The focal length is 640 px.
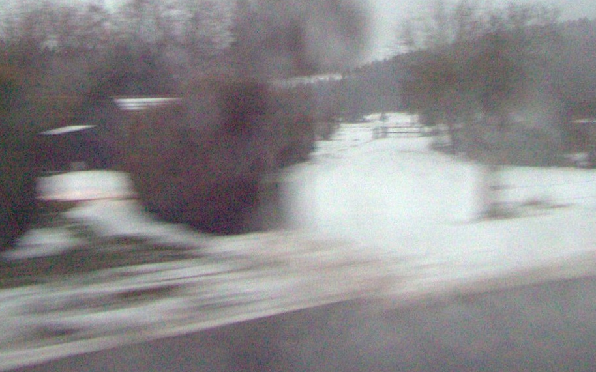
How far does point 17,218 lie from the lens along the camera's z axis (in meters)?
7.16

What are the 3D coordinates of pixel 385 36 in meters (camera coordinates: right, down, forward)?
(5.70, -9.53, 42.66)

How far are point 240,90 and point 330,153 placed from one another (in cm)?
2747

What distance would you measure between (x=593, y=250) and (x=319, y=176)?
16.3 m

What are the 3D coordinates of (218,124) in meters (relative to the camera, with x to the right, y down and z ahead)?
(-1.00, -0.73, 7.92)

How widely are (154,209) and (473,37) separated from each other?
31110 millimetres

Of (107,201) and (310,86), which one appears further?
(107,201)

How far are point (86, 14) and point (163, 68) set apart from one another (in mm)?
5099

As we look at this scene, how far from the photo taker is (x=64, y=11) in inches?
1112

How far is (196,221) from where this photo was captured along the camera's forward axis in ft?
34.6

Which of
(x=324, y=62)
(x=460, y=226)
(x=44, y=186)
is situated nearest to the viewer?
(x=324, y=62)

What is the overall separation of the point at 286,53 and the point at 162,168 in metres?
4.89

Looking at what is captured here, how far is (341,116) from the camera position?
5539cm

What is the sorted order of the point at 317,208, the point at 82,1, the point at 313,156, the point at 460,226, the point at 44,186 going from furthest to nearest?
1. the point at 313,156
2. the point at 82,1
3. the point at 317,208
4. the point at 460,226
5. the point at 44,186

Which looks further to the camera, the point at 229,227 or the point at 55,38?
the point at 55,38

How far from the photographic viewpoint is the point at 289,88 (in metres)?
7.25

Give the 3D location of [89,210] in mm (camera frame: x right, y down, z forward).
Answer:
(-4293, 509, 12883)

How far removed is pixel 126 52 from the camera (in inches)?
1238

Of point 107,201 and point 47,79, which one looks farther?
point 107,201

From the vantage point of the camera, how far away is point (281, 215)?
8.75 m

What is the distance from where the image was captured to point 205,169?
326 inches

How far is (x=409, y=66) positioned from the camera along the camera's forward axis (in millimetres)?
39938

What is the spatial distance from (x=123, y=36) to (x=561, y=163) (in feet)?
78.6
